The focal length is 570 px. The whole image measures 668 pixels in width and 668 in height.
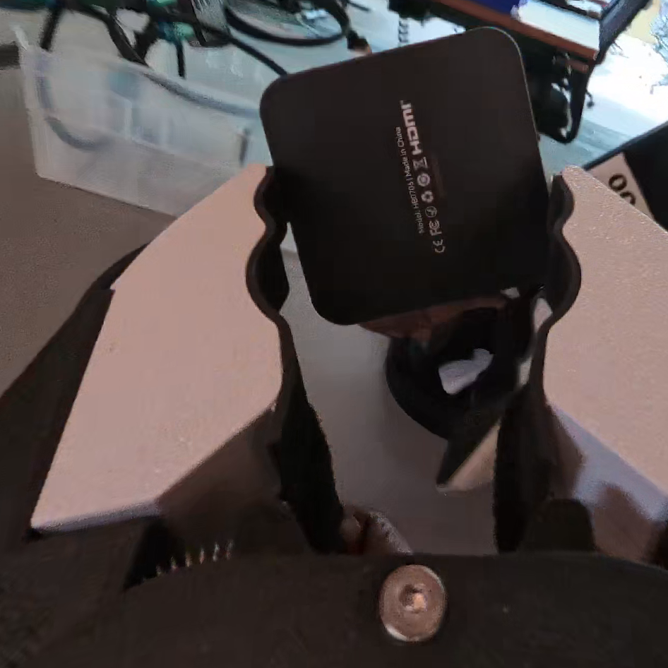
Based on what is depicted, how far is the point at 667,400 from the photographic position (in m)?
0.069

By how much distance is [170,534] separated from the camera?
7.1cm

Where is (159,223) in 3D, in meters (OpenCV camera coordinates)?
(-0.113, -0.081, 0.397)

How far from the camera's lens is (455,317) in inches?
8.44

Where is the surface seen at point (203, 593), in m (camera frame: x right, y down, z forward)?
(-0.010, 0.021, 0.059)

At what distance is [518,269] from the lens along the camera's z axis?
12.8 centimetres

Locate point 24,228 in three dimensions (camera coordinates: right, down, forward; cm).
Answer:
(-17.9, -7.0, 36.2)

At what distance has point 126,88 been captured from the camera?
0.344m

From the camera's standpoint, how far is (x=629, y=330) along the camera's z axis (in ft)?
0.255

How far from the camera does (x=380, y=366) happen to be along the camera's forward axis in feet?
1.109

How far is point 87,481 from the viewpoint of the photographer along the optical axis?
0.073m

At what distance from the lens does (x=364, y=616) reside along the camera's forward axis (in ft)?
0.181
